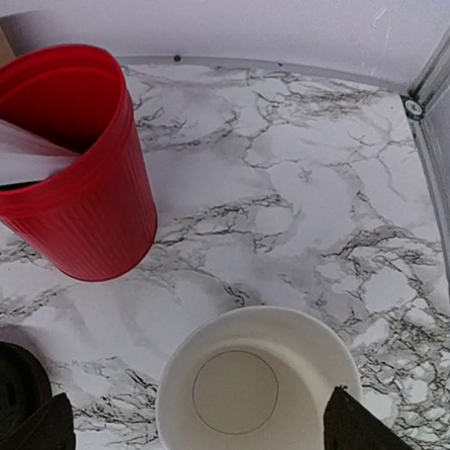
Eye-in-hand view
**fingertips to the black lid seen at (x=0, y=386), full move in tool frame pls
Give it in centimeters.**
Move the gripper 14.8 centimeters left, 10.8 centimeters down and 8.8 centimeters forward.

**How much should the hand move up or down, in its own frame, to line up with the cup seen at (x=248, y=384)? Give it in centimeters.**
The TCP, moving up or down in the gripper's frame to center on the cup seen at (x=248, y=384), needs to go 11.1 centimeters down.

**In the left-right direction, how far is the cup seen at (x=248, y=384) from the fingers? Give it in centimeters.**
About 3.8 centimeters right.

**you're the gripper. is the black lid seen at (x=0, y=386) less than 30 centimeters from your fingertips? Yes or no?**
yes

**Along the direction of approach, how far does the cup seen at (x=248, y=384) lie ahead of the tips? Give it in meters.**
Still 0.105 meters.

